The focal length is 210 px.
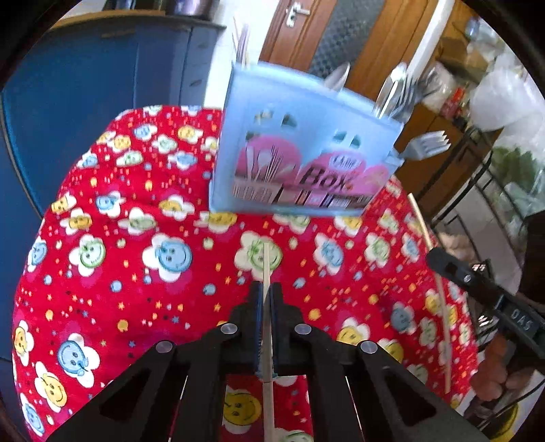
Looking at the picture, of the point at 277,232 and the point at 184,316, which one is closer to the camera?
the point at 184,316

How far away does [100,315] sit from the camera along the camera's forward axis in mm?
107

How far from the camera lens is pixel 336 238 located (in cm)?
21.6

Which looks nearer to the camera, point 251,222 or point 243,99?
point 243,99

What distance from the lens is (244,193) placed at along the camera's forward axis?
7.21 inches

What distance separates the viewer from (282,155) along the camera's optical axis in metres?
0.154

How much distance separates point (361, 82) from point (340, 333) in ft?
4.627

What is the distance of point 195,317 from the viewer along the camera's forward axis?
0.446 feet

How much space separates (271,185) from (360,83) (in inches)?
52.33

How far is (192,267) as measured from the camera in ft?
0.499

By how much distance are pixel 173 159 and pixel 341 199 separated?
0.206 meters

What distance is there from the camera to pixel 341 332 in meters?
0.156

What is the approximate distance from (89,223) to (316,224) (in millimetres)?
233

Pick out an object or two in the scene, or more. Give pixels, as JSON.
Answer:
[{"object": "chopstick", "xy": [266, 268]}]

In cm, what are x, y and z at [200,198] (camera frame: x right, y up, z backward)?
(-7.3, 3.7, -21.5)

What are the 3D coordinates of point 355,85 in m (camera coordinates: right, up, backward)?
(0.547, 0.924, -0.997)

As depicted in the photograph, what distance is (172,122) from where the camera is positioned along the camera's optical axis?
0.283 metres

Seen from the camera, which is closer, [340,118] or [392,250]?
[340,118]
